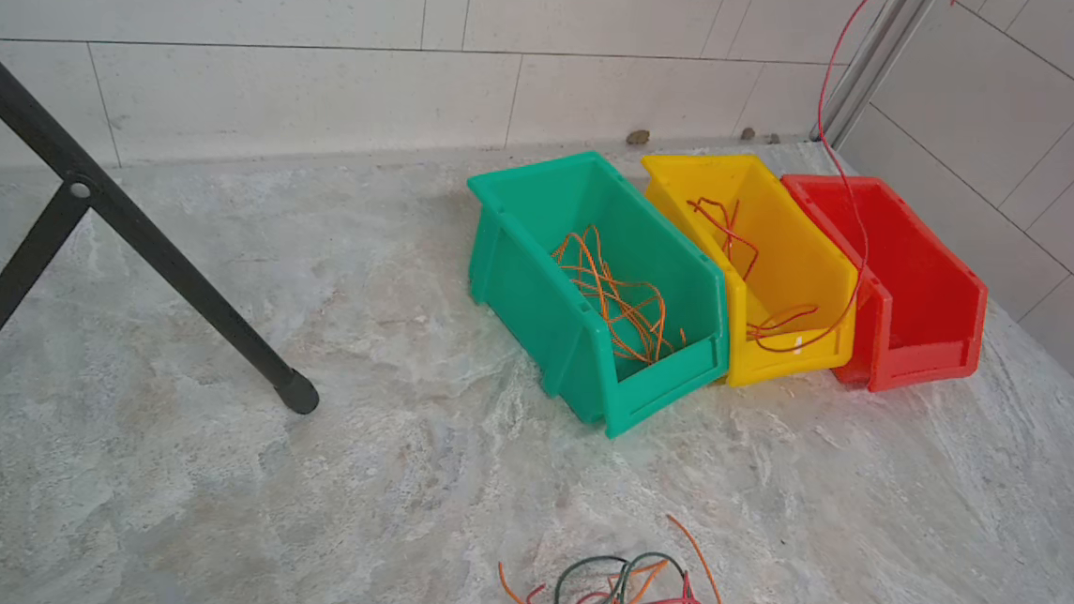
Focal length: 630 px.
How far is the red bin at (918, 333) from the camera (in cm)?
54.7
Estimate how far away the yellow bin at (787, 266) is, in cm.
49.5
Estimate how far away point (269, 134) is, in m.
0.51
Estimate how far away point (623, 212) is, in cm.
46.4
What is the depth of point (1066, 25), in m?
0.59
